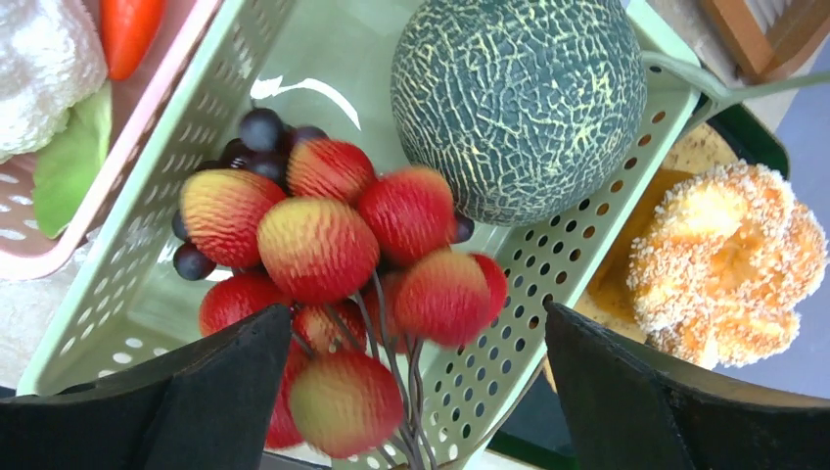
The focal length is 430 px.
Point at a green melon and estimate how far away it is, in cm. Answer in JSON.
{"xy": [519, 103], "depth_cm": 15.9}
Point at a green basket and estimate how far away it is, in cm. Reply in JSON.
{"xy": [117, 255], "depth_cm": 17.4}
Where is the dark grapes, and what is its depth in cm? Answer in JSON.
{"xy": [259, 132], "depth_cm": 19.1}
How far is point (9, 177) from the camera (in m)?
0.184
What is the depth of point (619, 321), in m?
0.315
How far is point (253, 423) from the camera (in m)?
0.112
